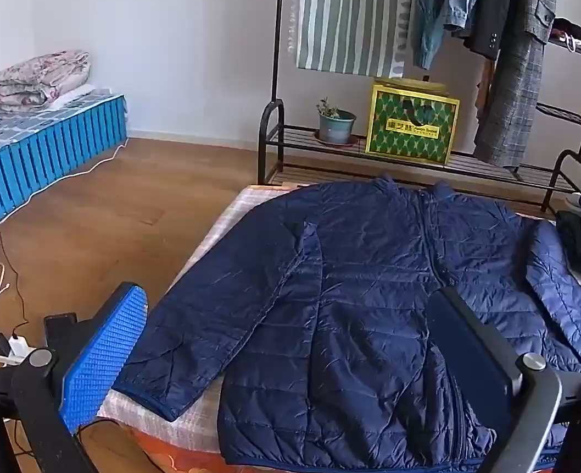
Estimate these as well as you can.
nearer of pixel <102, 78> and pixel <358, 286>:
pixel <358, 286>
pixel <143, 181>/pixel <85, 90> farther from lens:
pixel <85, 90>
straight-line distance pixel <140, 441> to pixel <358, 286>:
0.44 metres
